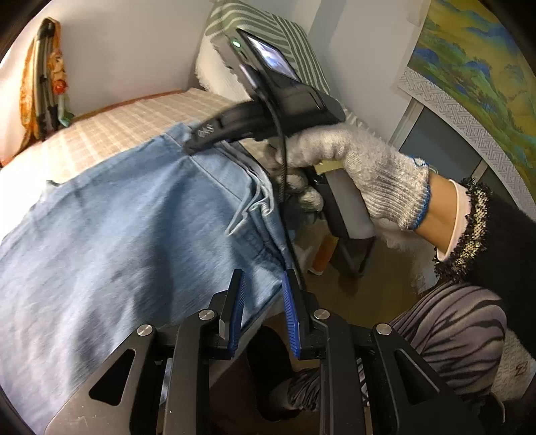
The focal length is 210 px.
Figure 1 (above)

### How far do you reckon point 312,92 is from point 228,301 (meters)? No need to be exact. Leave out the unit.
0.13

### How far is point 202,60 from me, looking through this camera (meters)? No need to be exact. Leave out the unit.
0.36

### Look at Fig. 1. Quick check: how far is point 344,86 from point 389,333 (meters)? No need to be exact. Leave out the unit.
1.16

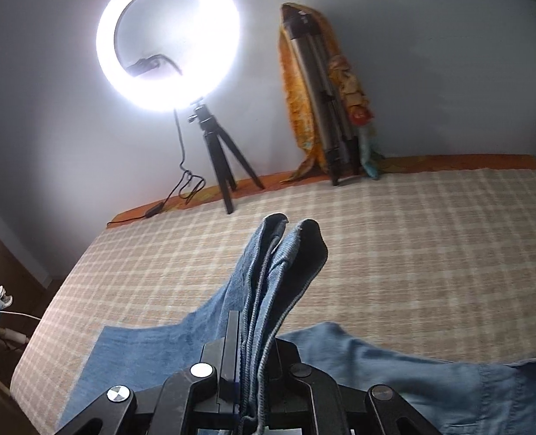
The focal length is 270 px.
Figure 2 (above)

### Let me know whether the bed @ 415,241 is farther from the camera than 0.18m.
yep

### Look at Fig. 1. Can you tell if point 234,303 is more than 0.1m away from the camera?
nope

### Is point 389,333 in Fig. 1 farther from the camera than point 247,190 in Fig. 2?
nope

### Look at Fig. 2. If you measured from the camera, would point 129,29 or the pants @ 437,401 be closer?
pants @ 437,401

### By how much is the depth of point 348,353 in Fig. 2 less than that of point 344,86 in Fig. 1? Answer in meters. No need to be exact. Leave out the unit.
0.64

